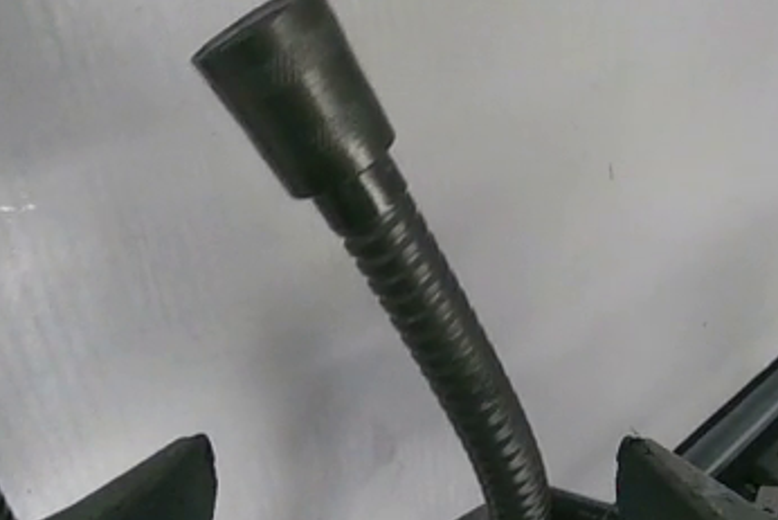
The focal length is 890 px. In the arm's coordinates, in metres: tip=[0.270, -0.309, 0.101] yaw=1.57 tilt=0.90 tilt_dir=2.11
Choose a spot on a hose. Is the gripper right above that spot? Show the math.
Hose: at (441, 329)
Going straight down, the gripper lands at: (140, 311)
Error right in the image ≈ 0.008 m
Error up in the image ≈ 0.020 m, after correcting for the viewing angle (in raw pixels, the point is below the landing spot)
Image right, in the arm's axes = (cos(yaw), sin(yaw)) = (cos(1.57), sin(1.57)) = (0.001, 1.000)
Image up, in the arm's axes = (-sin(yaw), cos(yaw)) = (-1.000, 0.001)
Move = error right · image right + error up · image up = 0.008 · (0.001, 1.000) + 0.020 · (-1.000, 0.001) = (-0.020, 0.008) m
Target = tip + move = (0.270, -0.309) + (-0.020, 0.008) = (0.250, -0.301) m
Length of the move = √((-0.020)² + 0.008²) = 0.022 m
Lined up (within 0.02 m)? 0.022 ≥ 0.02, so no
